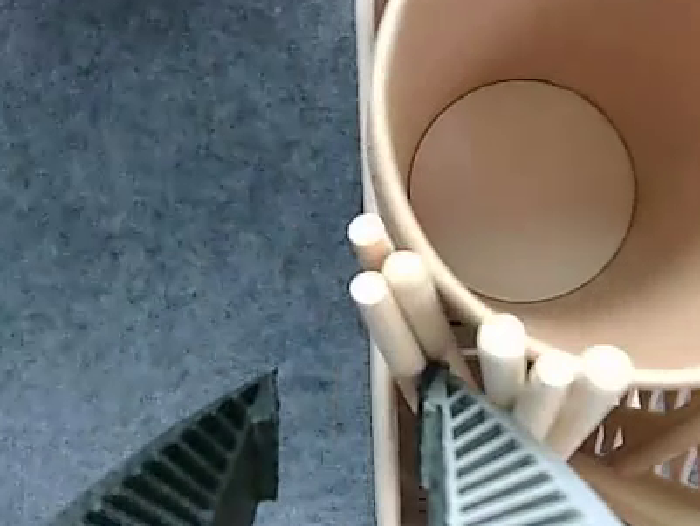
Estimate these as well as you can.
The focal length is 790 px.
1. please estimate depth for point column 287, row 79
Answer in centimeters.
approximately 26 centimeters
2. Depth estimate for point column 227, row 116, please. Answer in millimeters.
approximately 256 millimeters
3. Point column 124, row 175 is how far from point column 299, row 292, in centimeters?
approximately 7 centimeters
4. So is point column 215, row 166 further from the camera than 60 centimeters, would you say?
nope
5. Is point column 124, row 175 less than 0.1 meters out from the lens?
nope
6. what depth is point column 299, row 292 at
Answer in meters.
approximately 0.25 meters
